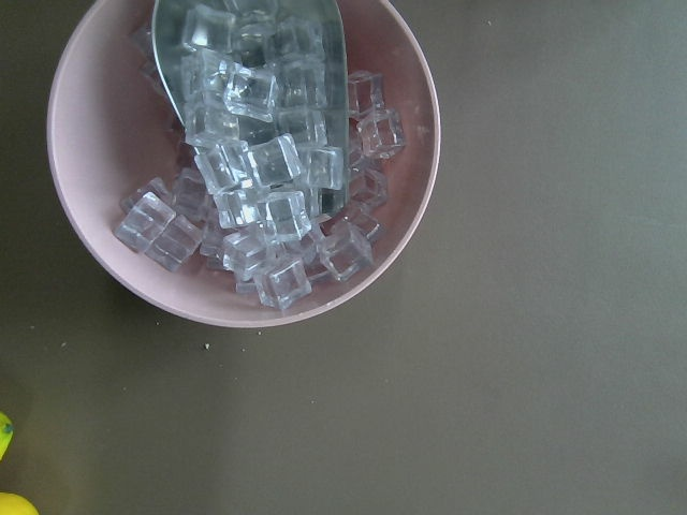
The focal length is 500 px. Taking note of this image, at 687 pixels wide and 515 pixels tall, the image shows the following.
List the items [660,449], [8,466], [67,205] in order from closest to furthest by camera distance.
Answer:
[67,205] < [8,466] < [660,449]

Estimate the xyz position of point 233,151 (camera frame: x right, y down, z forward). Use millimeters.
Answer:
(-59, -55, 263)

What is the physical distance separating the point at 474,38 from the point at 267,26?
0.548 feet

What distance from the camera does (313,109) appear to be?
0.869 feet

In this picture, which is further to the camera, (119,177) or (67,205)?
(119,177)

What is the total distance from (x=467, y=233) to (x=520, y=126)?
87 mm

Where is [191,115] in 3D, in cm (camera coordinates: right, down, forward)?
(-8.1, -7.4, 26.2)

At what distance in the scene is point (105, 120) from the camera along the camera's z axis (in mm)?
282

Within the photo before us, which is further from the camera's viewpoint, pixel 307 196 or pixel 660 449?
pixel 660 449

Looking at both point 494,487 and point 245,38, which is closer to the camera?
point 245,38

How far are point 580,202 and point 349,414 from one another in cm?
22.7

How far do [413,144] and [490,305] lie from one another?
0.14m

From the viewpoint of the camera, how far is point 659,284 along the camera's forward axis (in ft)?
1.20

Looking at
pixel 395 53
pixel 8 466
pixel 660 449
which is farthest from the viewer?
pixel 660 449

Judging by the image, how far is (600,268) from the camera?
1.189ft

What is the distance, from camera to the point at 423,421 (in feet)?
1.17

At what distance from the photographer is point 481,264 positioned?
35.8 cm

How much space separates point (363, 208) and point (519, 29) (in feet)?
0.60

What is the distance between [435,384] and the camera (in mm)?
357

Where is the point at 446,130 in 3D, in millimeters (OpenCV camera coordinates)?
(73, -90, 356)

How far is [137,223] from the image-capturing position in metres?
0.28

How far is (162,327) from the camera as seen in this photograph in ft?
1.14

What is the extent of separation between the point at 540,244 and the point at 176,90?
26.3 cm
